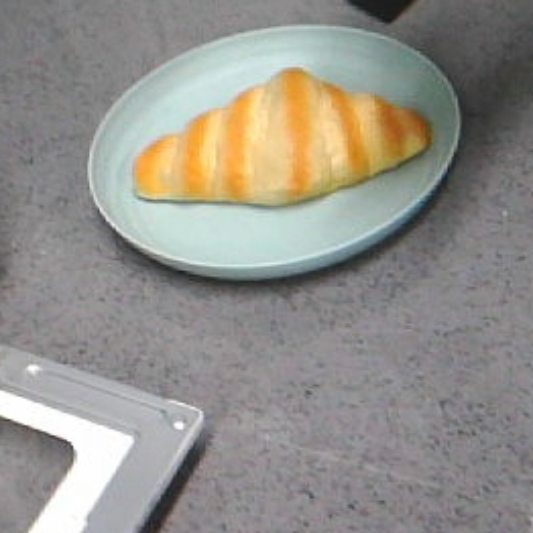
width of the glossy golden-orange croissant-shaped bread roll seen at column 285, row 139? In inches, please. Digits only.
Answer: 2.6
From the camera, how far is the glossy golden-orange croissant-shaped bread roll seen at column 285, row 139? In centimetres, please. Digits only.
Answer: 50.6
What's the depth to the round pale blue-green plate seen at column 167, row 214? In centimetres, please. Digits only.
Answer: 54.2
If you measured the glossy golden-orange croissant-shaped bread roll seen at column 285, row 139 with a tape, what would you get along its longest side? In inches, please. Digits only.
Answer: 5.6
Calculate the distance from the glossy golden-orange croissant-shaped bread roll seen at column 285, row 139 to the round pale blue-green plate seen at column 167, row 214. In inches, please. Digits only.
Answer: 3.1
